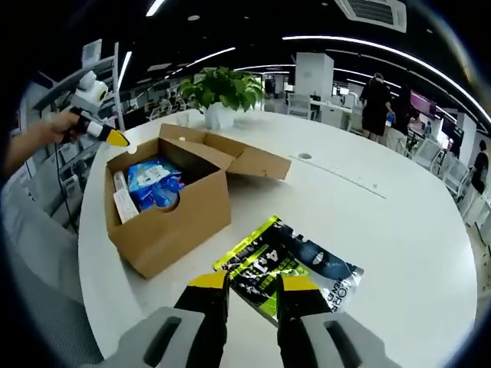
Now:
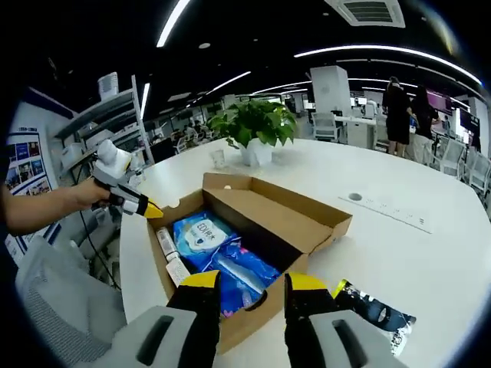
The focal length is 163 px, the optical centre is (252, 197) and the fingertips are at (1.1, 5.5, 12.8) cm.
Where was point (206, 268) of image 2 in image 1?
[146, 196]
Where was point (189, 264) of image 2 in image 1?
[134, 195]
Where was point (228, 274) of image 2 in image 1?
[161, 197]
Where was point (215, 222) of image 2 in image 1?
[164, 166]
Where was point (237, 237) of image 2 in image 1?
[178, 172]
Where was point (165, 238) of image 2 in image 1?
[119, 179]
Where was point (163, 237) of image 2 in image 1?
[118, 178]
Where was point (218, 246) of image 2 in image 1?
[161, 180]
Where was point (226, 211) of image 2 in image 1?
[175, 154]
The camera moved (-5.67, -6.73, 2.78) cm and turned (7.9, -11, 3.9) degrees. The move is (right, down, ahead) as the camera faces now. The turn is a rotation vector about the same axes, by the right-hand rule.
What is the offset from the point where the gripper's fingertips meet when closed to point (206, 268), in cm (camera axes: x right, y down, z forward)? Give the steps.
Same point in image 1: (146, 196)
Lens distortion: too large to triangulate
Depth by eye ≈ 22.6 cm
Right of the camera ≈ -7.0 cm
Down from the camera ≈ 11.0 cm
From the fingertips = (right, down, depth) − fingertips = (-7.0, 11.0, 22.6) − (1.1, 5.5, 12.8) = (-8.1, 5.5, 9.8) cm
Would the fingertips close on that exact spot? no
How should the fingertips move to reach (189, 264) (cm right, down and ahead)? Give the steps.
Same point in image 1: (134, 195)
Lens distortion: too large to triangulate
Depth by eye ≈ 24.4 cm
Right of the camera ≈ -10.6 cm
Down from the camera ≈ 11.3 cm
From the fingertips = (right, down, depth) − fingertips = (-10.6, 11.3, 24.4) − (1.1, 5.5, 12.8) = (-11.7, 5.8, 11.6) cm
Would the fingertips close on that exact spot? no
